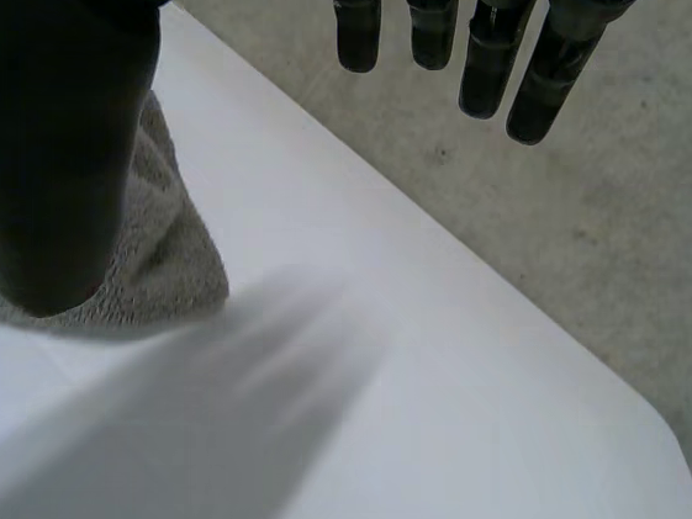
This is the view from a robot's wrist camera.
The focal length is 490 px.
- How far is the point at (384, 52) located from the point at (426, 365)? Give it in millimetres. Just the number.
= 445
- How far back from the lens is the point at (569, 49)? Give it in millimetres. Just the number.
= 108
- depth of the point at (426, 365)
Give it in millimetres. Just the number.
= 388
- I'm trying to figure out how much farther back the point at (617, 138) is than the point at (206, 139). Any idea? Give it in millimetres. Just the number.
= 111
